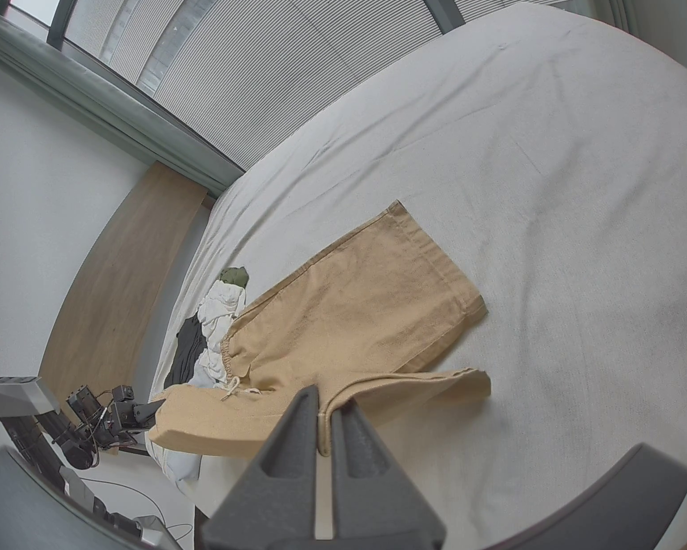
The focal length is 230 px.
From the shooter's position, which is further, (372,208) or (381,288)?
(372,208)

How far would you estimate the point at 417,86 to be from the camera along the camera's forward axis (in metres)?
0.52

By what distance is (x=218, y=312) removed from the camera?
527 mm

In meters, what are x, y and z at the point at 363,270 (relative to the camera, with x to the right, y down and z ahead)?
(0.030, -0.007, 0.356)

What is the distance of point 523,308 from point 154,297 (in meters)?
1.26

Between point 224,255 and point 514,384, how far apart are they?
2.790ft

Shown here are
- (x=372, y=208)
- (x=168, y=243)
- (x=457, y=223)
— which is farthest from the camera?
(x=168, y=243)

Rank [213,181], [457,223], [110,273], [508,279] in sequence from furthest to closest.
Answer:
[213,181] > [110,273] > [457,223] > [508,279]

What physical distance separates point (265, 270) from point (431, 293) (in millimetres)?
411

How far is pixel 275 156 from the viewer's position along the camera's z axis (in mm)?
965

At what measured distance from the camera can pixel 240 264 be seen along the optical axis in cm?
65.3

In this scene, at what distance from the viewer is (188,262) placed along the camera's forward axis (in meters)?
1.09

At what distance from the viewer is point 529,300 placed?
0.672 ft

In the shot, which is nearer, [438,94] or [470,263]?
[470,263]

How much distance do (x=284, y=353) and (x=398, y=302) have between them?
8.08 inches

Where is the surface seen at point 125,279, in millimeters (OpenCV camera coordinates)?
(-992, 27, 774)

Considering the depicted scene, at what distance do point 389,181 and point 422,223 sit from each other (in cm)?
13.3

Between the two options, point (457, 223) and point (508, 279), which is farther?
point (457, 223)

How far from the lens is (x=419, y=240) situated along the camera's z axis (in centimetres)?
31.9

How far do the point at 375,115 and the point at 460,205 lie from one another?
0.44 m

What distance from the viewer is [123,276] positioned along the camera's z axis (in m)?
0.77

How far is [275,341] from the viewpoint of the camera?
0.39 metres

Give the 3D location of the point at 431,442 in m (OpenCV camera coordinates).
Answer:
(0.094, 0.174, 0.201)
